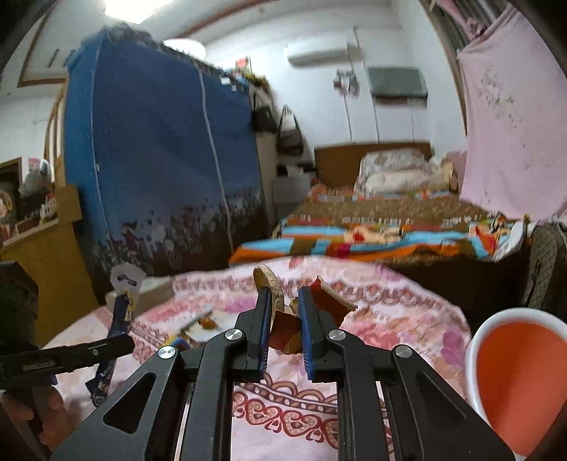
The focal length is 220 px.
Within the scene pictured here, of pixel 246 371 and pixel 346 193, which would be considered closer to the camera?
pixel 246 371

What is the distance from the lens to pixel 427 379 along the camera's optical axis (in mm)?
47

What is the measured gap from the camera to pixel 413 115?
195.1 cm

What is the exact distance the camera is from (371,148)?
2195 mm

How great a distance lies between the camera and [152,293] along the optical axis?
34.4 cm

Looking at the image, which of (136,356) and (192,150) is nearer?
(136,356)

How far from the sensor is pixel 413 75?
5.576 ft

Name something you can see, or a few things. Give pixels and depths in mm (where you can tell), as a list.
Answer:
- bin (475, 340)
- blue fabric wardrobe (160, 160): 869 mm

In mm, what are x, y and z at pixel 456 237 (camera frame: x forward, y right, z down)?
(606, 642, 3)

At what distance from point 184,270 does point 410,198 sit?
1.649 metres

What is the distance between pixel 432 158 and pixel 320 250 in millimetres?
2158

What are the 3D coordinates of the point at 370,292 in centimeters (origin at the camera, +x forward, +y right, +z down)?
(25.9, 11.5, 7.2)

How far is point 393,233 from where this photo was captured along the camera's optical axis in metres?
0.823

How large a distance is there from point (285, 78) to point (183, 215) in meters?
2.383

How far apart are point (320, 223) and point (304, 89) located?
7.101 feet

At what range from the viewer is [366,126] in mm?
2206

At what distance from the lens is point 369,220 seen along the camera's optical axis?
1074 mm

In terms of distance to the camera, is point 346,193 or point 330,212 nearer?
point 330,212
